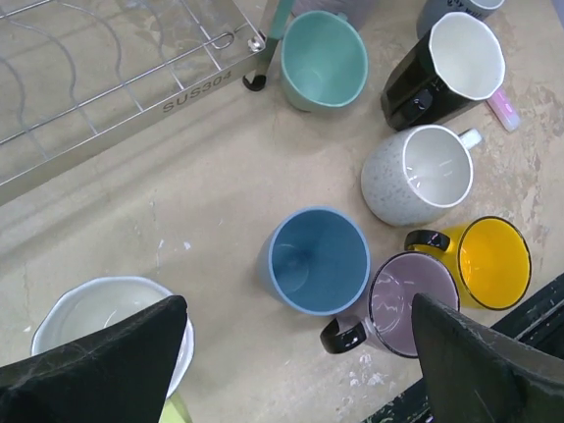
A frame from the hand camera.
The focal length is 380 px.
my fingertips and the lilac mug at (397, 277), less than 20 in apart? Write 1 for yes and 0 for no.
1
Determine the axial distance between the fingertips and the rack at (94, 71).
10.1 in
The gripper tips — how far from the blue cup at (315, 259)?
8.5 in
Distance, please: fingertips to the green mug at (324, 51).
12.7 in
Looking down the gripper's axis, how far ahead of the tips is the speckled cup at (424, 152)?
9.7 in
sideways offset the rack vs gripper
left 7.5 in
Relative to my fingertips, how far to the side is the speckled cup at (424, 152)?
right 4.6 in
